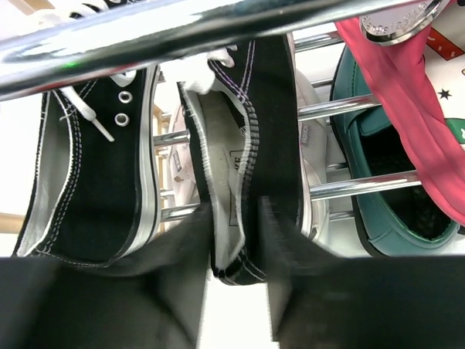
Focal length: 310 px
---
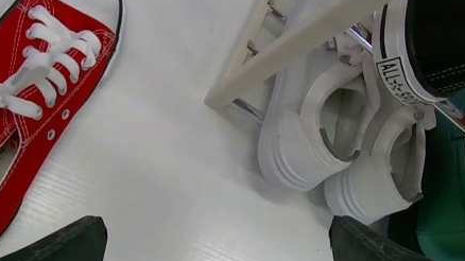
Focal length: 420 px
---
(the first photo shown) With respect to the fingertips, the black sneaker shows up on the left side of the frame.
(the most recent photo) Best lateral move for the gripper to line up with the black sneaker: right.
